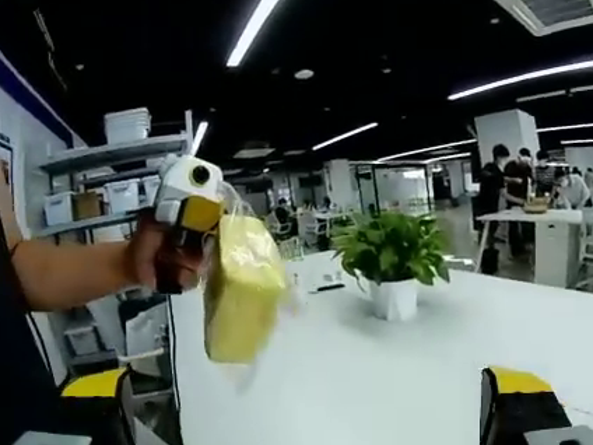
### If a zoomed-in crop is centered on the green plant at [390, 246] and I want it on the bare forearm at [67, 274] instead, which way do I slide the crop, right or left?
left

### If a scanner bar swept this photo starting at its right side, which would it pass over sooner, the bare forearm or the green plant?
the green plant

### To get the green plant sharp after focusing on the bare forearm, would the focus have to move closer in?
no

